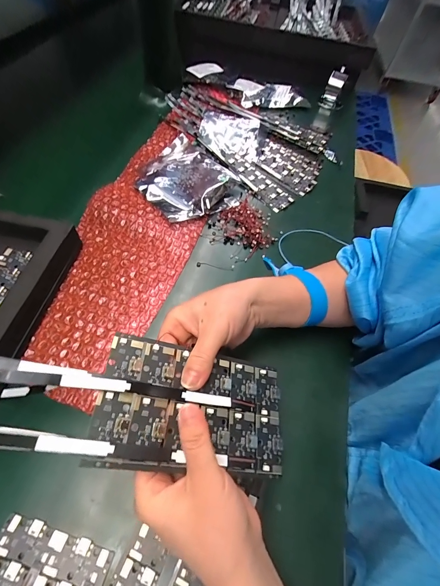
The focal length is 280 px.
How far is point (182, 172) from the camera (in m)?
0.373
